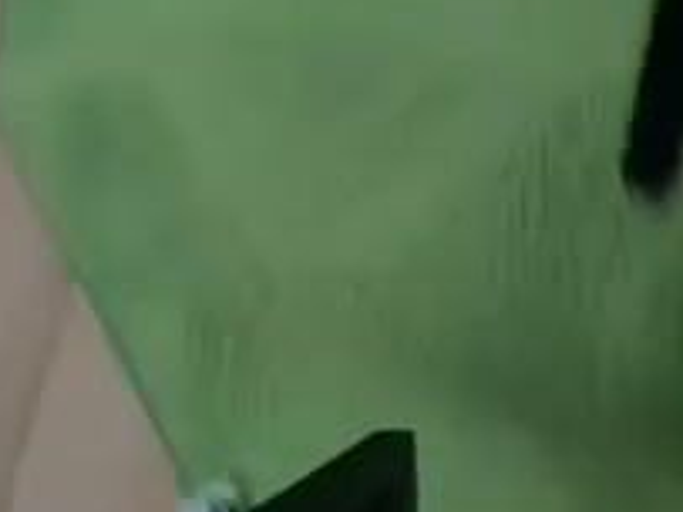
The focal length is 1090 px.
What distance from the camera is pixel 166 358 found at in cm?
21.1

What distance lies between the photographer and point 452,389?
186 mm

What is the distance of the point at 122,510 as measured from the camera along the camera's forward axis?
0.21 m

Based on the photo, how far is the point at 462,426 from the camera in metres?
0.18

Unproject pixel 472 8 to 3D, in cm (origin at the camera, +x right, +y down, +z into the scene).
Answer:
(2.4, -4.4, 19.7)

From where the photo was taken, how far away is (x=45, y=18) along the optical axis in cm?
23.6

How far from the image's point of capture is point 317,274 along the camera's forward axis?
203 mm

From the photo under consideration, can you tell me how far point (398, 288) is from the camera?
19.4 cm

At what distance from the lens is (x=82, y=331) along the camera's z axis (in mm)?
220

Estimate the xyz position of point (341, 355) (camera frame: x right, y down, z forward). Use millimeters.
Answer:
(1, 18, 198)

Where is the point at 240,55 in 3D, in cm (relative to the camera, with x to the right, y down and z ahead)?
(-1.8, -3.8, 21.9)

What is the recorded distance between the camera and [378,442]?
0.10m
